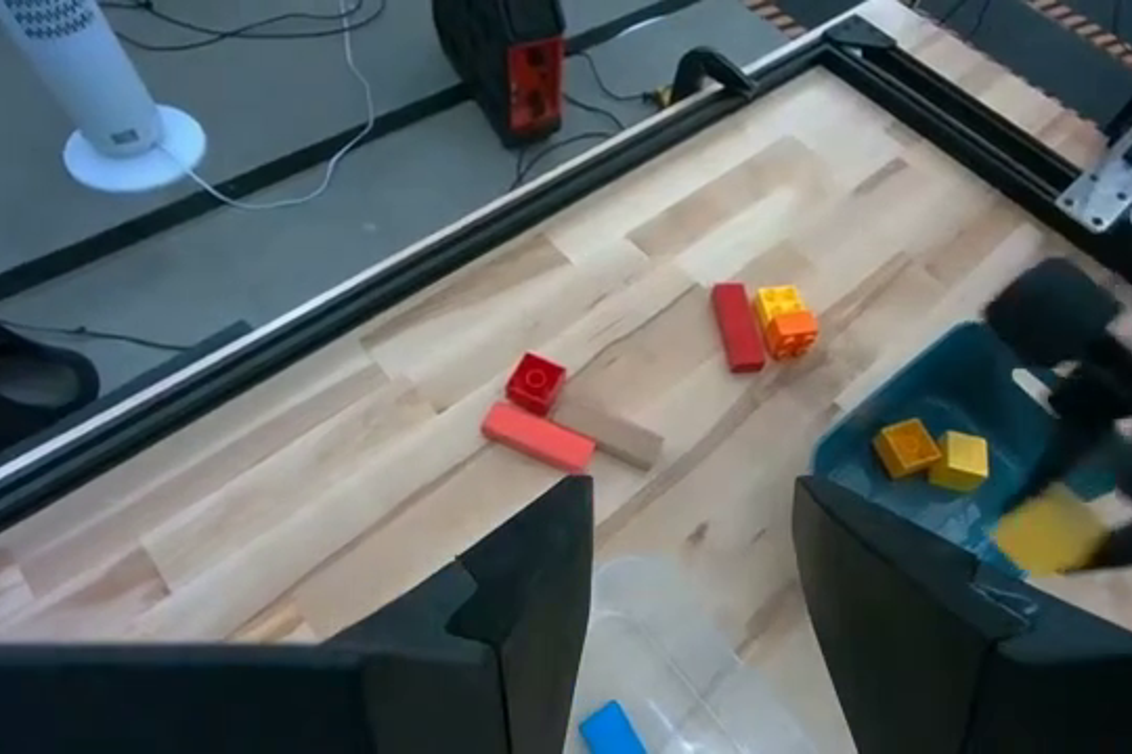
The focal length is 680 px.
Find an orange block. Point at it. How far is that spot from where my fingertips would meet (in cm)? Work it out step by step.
Where the fingertips would meet: pixel (697, 502), depth ~ 11.0 cm
Orange block: pixel (514, 428), depth ~ 46.1 cm
Ahead = object depth - fingertip depth = 46.1 - 11.0 = 35.1 cm
Right of the fingertips ~ -9.1 cm
Down from the fingertips ~ 1.1 cm
Straight-line distance = sqrt(ahead**2 + right**2 + down**2) = sqrt(35.1**2 + (-9.1)**2 + 1.1**2) = 36.3 cm
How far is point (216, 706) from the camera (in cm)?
3.5
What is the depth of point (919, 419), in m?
0.514
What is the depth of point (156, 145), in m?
1.632
